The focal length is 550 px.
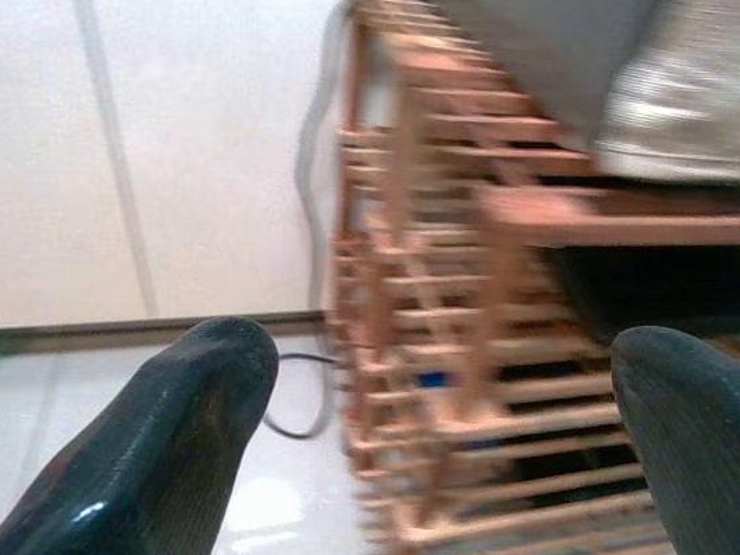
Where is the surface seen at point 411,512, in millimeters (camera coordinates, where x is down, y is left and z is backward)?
(238, -42, -542)

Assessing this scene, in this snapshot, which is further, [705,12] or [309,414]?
[309,414]

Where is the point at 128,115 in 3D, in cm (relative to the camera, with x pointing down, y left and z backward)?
(-21.0, 31.1, -72.6)

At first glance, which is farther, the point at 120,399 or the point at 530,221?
the point at 530,221

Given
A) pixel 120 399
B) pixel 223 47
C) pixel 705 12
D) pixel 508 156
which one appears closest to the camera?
pixel 120 399

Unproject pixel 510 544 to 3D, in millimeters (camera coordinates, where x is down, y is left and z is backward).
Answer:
(386, -202, -764)

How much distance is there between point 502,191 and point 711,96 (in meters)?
0.11

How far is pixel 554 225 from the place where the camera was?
29.2cm

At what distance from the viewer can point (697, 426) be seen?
7.2 cm

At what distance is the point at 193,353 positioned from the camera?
0.08 m

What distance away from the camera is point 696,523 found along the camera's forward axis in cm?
7.2

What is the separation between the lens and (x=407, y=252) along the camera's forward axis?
1.820 ft

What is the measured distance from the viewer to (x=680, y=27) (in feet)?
0.82

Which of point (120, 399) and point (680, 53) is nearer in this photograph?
point (120, 399)

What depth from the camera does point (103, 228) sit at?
83.0cm

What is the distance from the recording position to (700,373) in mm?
74

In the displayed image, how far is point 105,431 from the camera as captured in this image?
65 mm

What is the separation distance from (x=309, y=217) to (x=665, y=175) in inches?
25.03

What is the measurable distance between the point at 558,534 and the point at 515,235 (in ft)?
2.19

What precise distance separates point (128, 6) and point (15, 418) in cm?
64.2

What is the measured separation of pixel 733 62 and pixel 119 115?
27.15 inches

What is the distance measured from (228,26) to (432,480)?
1.859ft

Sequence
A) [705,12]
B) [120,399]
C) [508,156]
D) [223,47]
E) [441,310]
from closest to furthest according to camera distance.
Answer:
[120,399], [705,12], [508,156], [441,310], [223,47]
